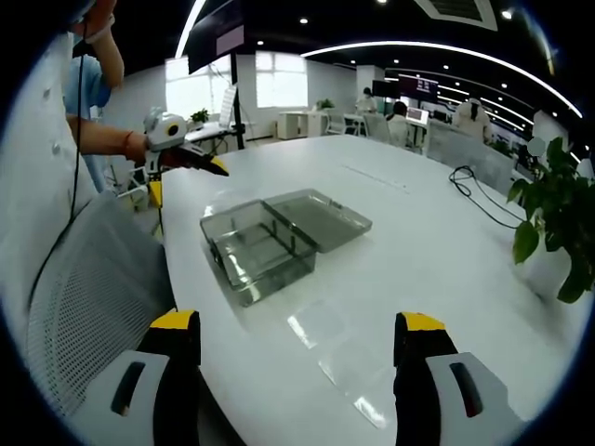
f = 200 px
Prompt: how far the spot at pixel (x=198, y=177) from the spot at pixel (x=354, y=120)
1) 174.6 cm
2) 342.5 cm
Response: 2

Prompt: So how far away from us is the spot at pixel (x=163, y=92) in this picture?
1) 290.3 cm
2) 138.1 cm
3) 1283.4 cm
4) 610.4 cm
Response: 1

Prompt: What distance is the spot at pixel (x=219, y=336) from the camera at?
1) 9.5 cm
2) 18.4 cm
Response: 2

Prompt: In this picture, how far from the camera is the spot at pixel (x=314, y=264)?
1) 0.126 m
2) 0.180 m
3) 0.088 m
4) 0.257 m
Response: 4

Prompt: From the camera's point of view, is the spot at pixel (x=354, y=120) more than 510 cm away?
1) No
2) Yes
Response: 1

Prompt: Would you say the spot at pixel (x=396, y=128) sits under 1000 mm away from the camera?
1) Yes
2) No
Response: 2

